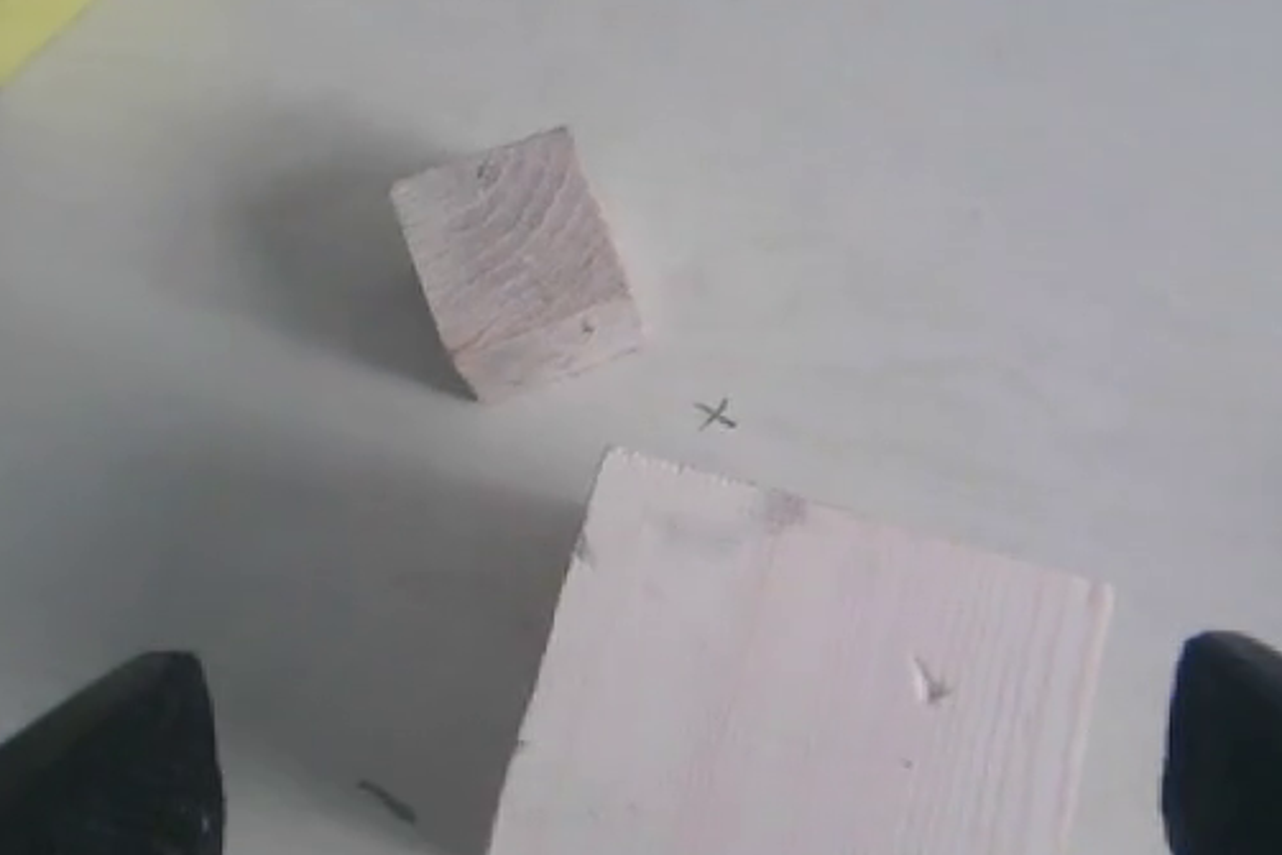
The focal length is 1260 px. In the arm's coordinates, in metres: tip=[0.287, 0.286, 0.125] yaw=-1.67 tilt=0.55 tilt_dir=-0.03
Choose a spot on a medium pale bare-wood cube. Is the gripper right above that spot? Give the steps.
Medium pale bare-wood cube: pixel (785, 815)
Where the gripper would land: (694, 696)
Error right in the picture ~ 0.013 m
Error up in the picture ~ -0.017 m
Picture right, in the arm's axes = (cos(yaw), sin(yaw)) = (cos(-1.67), sin(-1.67)) = (-0.099, -0.995)
Picture up, in the arm's axes = (-sin(yaw), cos(yaw)) = (0.995, -0.099)
Move = error right * picture right + error up * picture up = 0.013 * (-0.099, -0.995) + (-0.017) * (0.995, -0.099) = (-0.018, -0.011) m
New position = tip + move = (0.287, 0.286) + (-0.018, -0.011) = (0.269, 0.275) m
Length of the move = sqrt((-0.018)**2 + (-0.011)**2) = 0.021 m
Lined up (within 0.02 m)? 0.021 >= 0.02, so no
